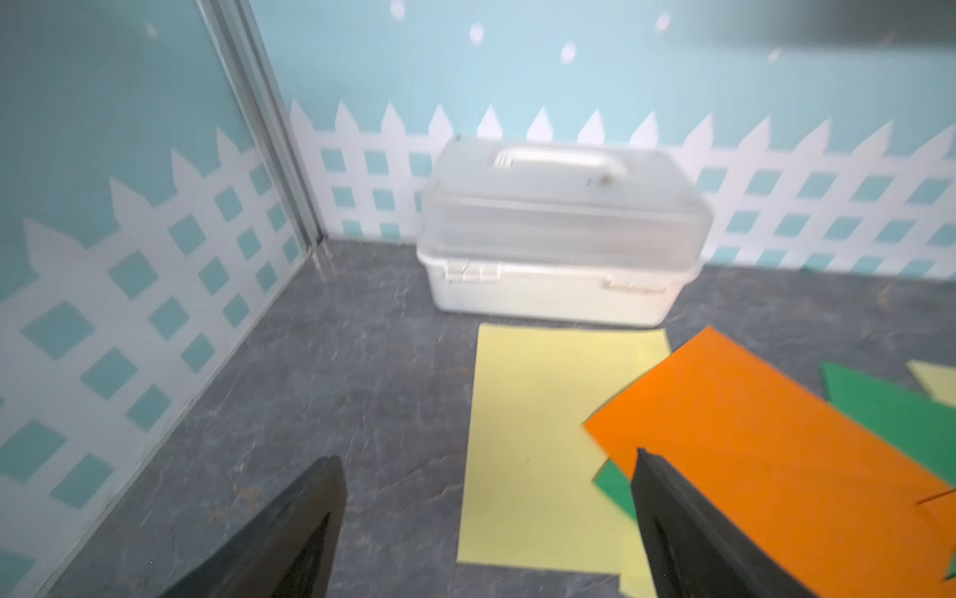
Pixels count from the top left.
Prompt: Estimate the distance between the camera and the orange sheet near x=811, y=484. (Unit: centimetres)
Response: 24.3

Prompt: What's the horizontal offset of the green sheet near x=854, y=393 from the tool tip in this view? (Unit: centimetres) Count left as positive.
Response: -33.1

Prompt: my fingertips and the pale yellow sheet near x=539, y=518: how far apart? (Unit: centimetres)
Response: 16.9

Prompt: Suppose you drive the end effector forward by 11 cm. Would you still come up short of the green sheet near x=854, y=393? Write 1 for yes and 0 for no.
Response: 1

